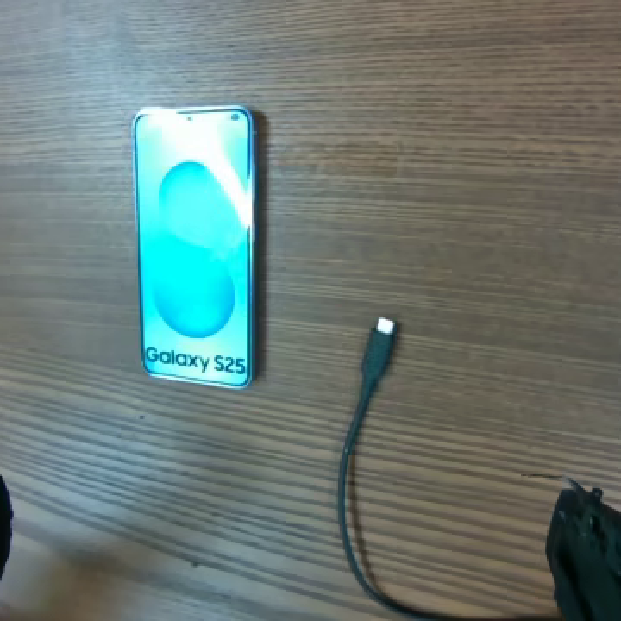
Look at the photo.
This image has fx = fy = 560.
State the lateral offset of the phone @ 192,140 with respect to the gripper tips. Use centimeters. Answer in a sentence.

The sideways correction needed to align the end effector with the phone @ 192,140 is 4.7 cm left.

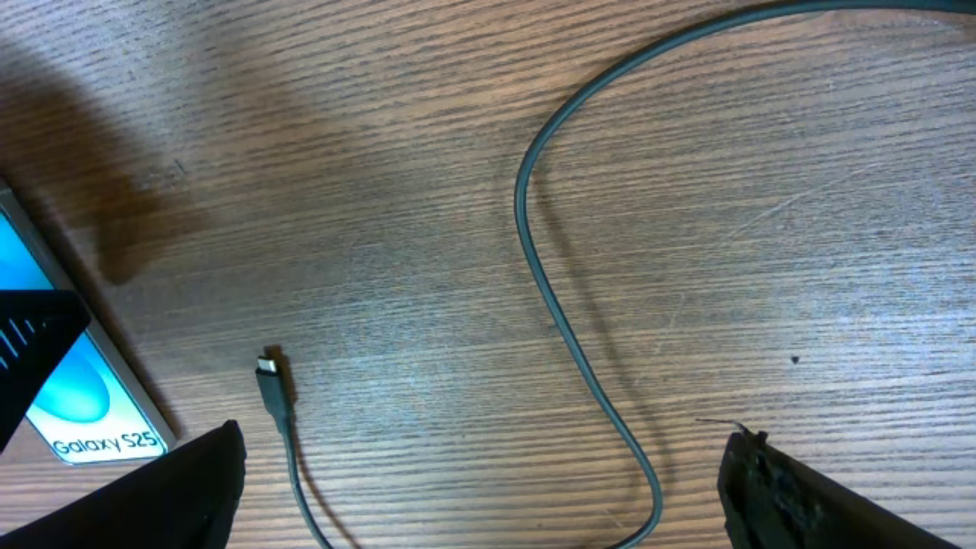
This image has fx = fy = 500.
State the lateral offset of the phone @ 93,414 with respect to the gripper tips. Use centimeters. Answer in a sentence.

The sideways correction needed to align the end effector with the phone @ 93,414 is 18.4 cm left.

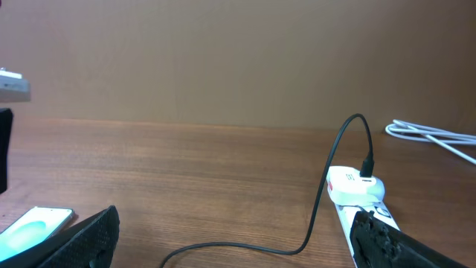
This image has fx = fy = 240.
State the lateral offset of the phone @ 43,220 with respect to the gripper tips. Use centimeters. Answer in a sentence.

The sideways correction needed to align the end effector with the phone @ 43,220 is 26.6 cm left.

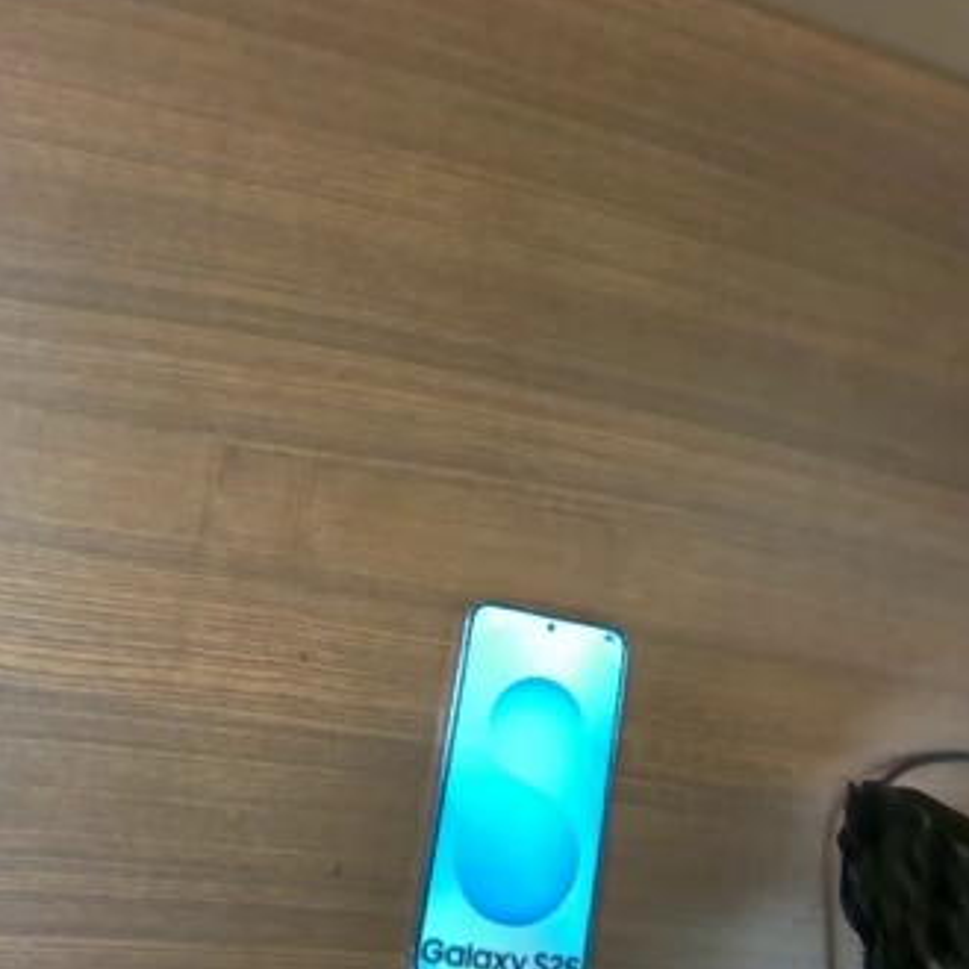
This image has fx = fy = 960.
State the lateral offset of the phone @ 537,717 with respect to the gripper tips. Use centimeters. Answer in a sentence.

The sideways correction needed to align the end effector with the phone @ 537,717 is 4.8 cm right.

